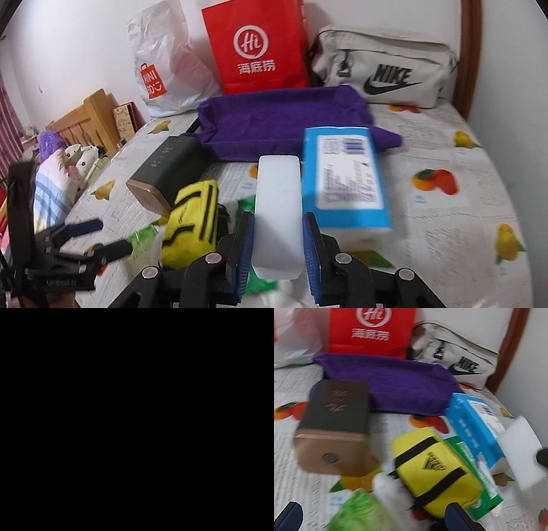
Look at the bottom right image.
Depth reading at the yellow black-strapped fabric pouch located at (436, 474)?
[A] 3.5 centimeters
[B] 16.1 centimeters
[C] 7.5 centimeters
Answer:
[B]
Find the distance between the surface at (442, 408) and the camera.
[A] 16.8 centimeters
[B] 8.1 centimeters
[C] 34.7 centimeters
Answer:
[C]
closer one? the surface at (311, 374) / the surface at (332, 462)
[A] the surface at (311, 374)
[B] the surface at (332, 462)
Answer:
[B]
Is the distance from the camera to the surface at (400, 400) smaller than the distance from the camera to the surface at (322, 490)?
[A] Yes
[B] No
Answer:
[B]
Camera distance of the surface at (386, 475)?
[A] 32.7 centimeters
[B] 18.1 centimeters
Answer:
[B]
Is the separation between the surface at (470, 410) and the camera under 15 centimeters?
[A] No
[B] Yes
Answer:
[A]
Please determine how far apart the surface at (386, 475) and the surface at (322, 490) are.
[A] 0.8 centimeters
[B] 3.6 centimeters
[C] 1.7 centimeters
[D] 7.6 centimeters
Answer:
[D]
